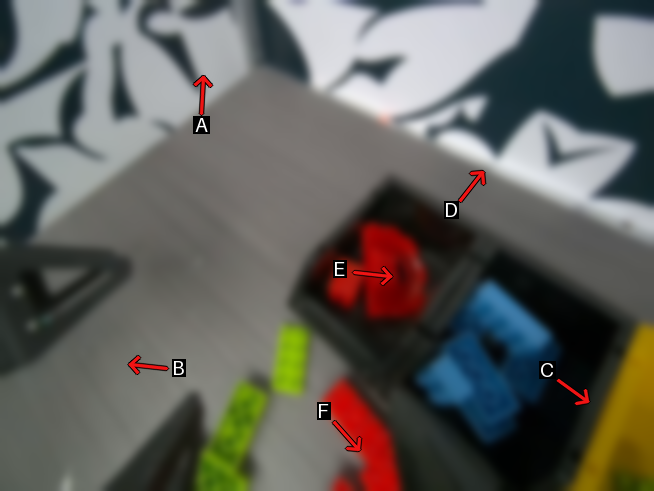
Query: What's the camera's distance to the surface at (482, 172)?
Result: 43.8 centimeters
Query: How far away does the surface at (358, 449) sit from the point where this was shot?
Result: 25.5 centimeters
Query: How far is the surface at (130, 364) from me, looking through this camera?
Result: 30.1 centimeters
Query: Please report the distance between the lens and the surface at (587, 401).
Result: 22.2 centimeters
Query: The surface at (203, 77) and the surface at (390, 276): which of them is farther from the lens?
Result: the surface at (203, 77)
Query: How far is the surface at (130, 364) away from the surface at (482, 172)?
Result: 53.6 centimeters
